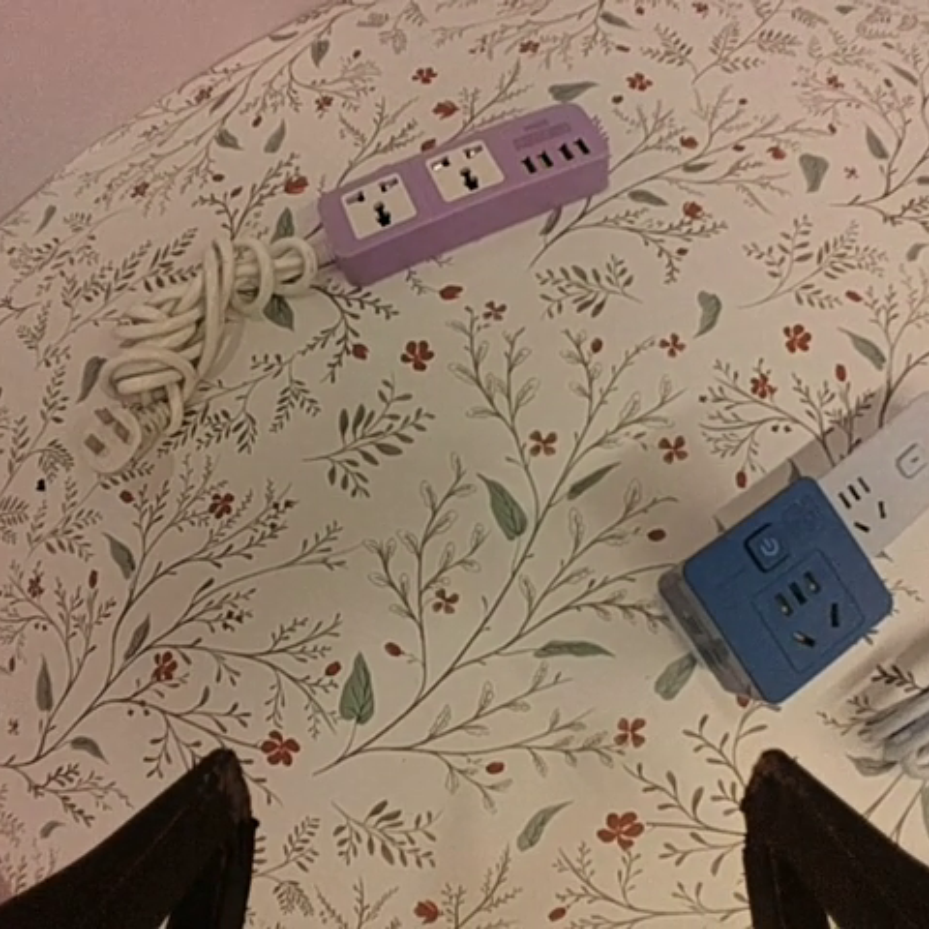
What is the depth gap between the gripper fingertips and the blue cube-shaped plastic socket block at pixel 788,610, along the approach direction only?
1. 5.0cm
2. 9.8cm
2. 9.8cm
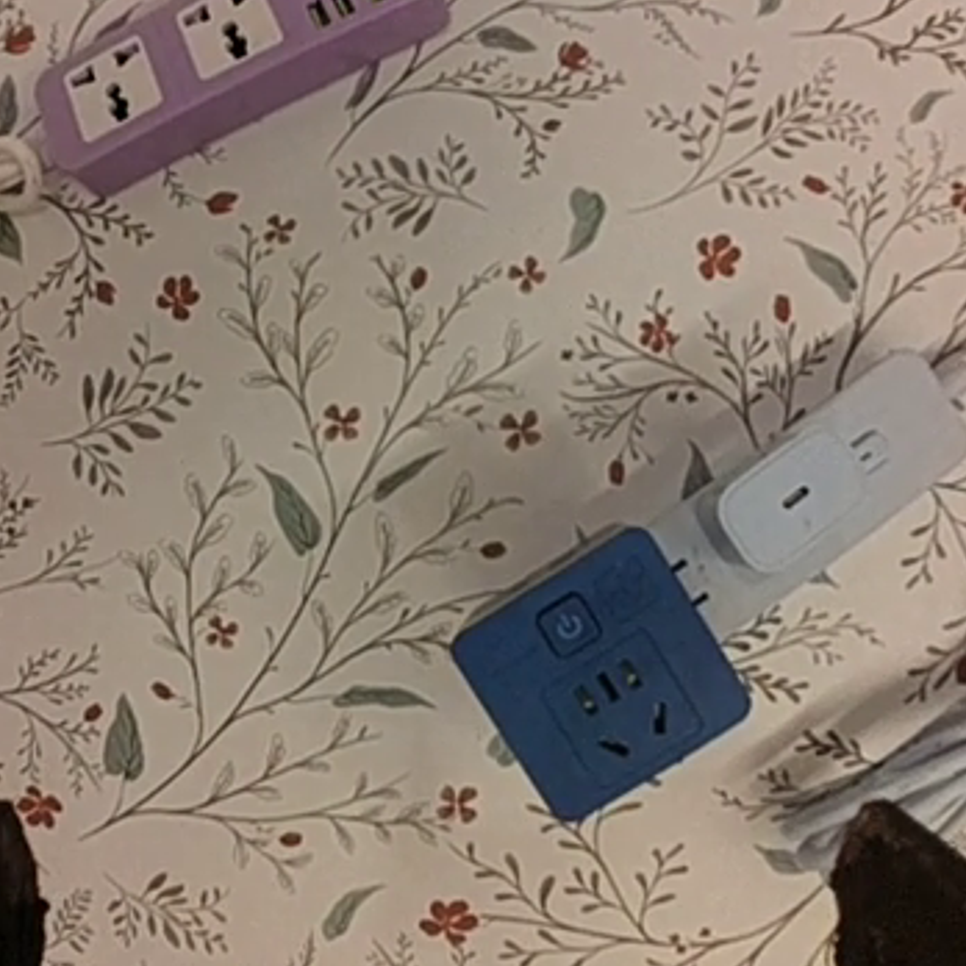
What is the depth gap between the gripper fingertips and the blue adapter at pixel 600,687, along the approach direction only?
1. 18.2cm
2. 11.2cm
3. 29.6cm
2. 11.2cm
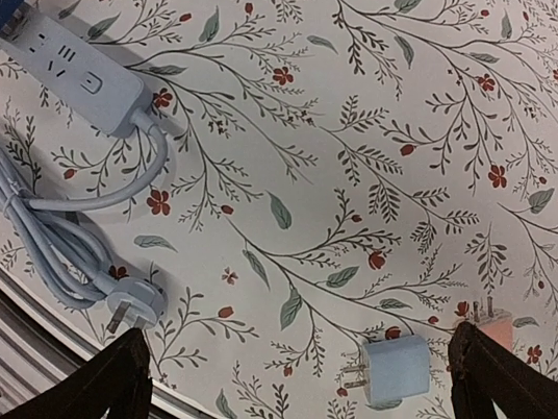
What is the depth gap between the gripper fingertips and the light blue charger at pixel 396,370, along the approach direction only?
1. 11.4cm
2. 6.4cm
2. 6.4cm
